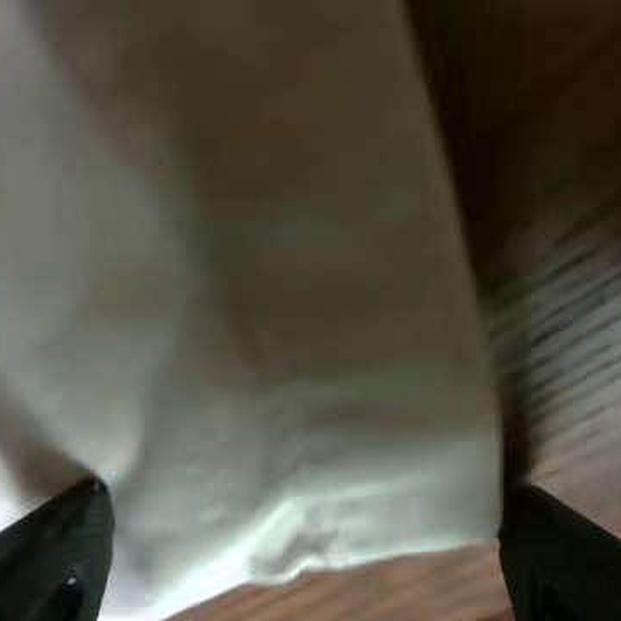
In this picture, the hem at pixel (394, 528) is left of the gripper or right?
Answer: Right.
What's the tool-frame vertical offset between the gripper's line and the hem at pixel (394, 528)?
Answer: 0.7 cm down.
